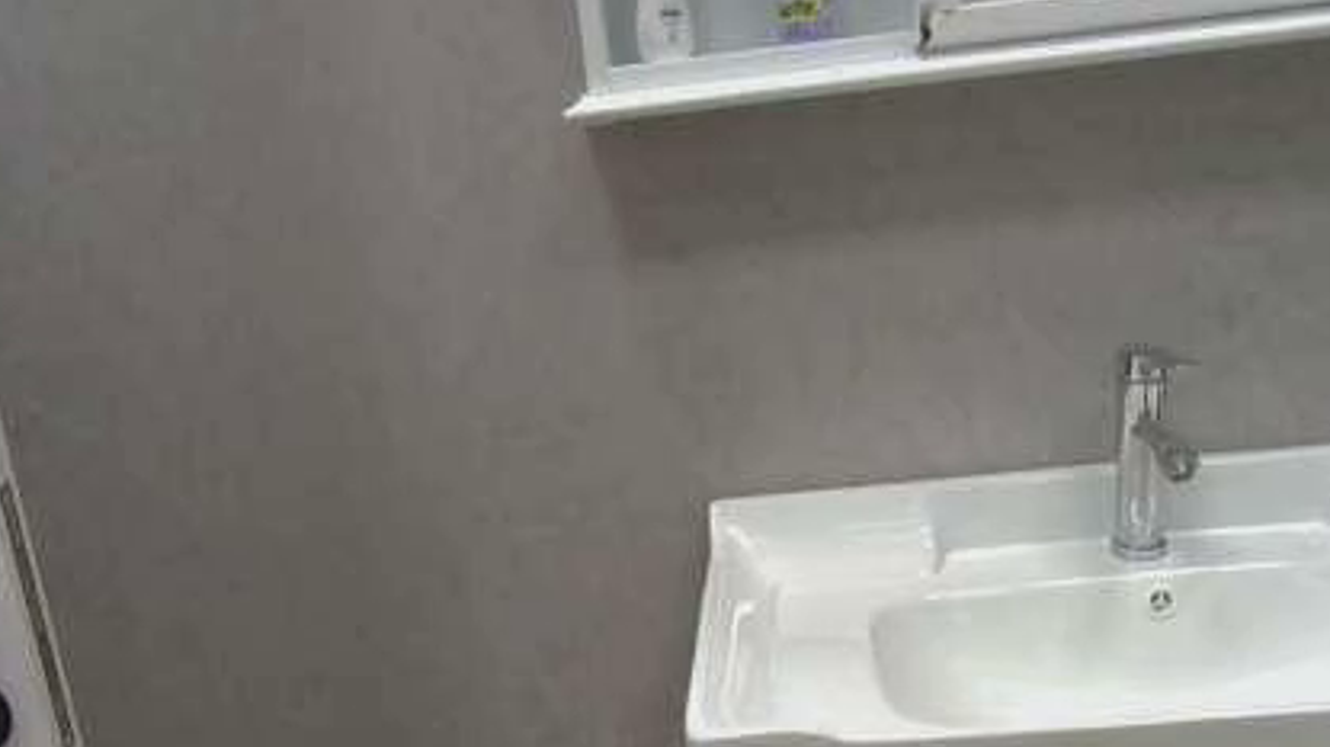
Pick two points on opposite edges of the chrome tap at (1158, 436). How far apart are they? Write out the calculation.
True size ≈ 19.3 cm
Edge pixels: (1154, 560), (1162, 352)
Size in the image = sqrt((1162 - 1154)^2 + (560 - 352)^2) = 208 px
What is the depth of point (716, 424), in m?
1.22
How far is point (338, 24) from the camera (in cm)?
114.6
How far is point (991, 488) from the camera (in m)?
1.19
